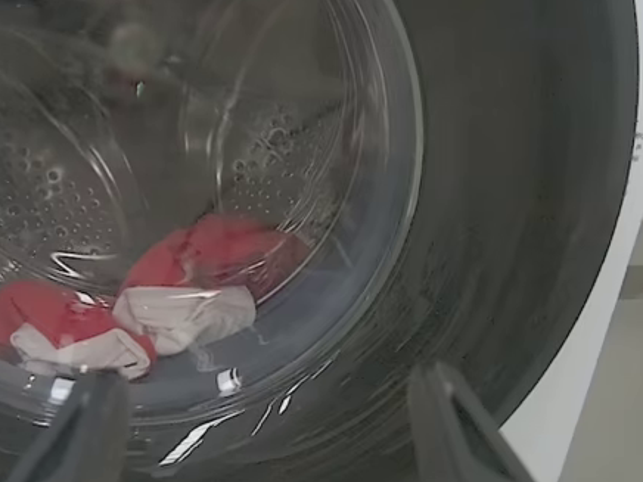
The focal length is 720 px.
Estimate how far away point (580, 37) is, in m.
0.311
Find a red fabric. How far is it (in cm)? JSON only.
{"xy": [230, 251], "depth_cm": 48.7}
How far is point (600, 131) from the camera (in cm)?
33.2
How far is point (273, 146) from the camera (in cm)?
45.0
